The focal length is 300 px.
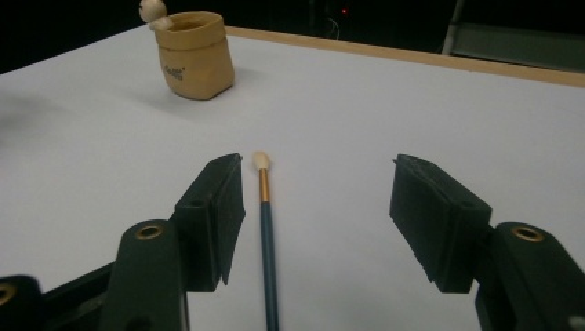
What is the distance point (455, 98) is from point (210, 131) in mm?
248

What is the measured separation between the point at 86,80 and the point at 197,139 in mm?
248

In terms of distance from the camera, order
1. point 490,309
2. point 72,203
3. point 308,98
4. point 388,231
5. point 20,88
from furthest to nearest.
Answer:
point 20,88 > point 308,98 > point 72,203 > point 388,231 > point 490,309

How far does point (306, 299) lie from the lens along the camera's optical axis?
0.521 ft

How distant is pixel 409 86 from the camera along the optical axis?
330 mm

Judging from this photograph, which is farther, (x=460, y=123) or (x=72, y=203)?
(x=460, y=123)

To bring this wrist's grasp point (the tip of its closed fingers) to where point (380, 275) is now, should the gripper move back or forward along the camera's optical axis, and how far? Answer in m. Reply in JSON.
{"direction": "forward", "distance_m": 0.053}

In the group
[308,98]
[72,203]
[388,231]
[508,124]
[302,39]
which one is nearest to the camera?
[388,231]

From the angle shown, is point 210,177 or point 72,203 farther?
point 72,203

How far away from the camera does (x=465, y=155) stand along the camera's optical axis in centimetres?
23.5

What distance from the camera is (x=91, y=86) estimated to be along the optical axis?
391 mm

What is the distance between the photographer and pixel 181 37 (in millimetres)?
293

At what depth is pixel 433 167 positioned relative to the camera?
0.302 feet

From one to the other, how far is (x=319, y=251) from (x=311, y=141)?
11.3 cm

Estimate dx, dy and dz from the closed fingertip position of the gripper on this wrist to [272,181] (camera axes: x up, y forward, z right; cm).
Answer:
(-0.3, 11.9, -2.3)

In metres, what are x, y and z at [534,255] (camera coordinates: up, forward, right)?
(-0.018, 0.061, 0.050)

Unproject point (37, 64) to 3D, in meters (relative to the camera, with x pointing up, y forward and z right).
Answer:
(0.160, 0.465, -0.396)

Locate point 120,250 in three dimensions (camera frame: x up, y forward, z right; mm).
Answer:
(-18, 63, -36)

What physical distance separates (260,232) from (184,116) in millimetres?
180

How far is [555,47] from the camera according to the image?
1256 mm

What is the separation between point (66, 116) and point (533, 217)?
17.27 inches

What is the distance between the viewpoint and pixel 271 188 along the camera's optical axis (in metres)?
0.226

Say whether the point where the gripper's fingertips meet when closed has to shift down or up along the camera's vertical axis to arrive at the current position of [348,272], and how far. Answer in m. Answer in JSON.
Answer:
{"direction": "down", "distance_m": 0.052}

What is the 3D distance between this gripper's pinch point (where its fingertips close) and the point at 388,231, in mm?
97

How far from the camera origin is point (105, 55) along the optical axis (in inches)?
18.66

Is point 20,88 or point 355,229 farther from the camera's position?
point 20,88

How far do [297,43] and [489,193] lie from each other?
1.330ft
